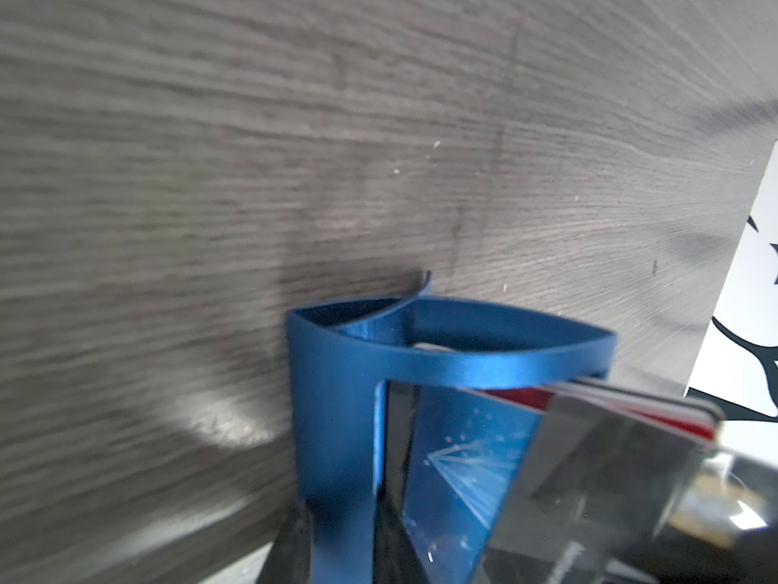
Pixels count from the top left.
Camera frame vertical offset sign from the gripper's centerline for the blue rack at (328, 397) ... up
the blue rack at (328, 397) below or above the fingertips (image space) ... above
